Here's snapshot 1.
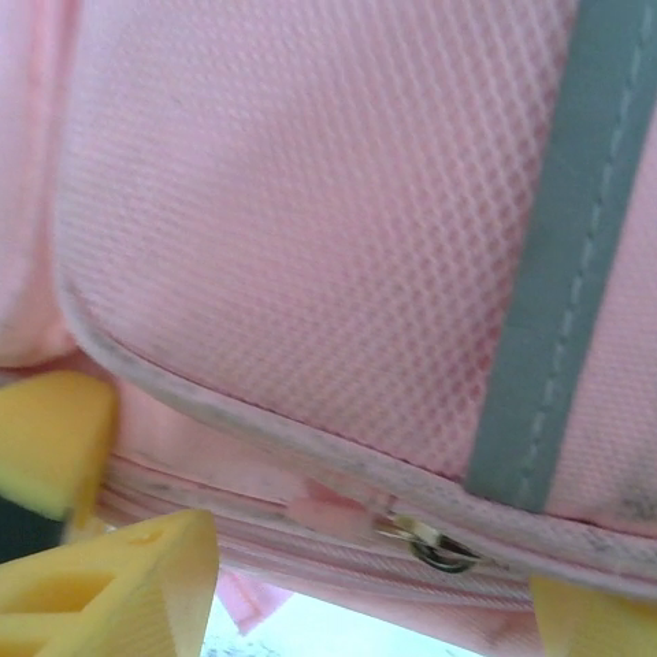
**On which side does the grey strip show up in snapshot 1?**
right

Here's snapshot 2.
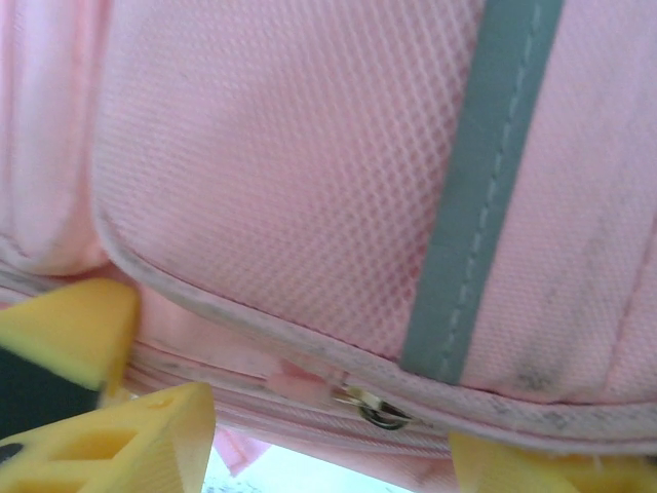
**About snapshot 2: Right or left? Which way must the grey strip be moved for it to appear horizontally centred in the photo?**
left

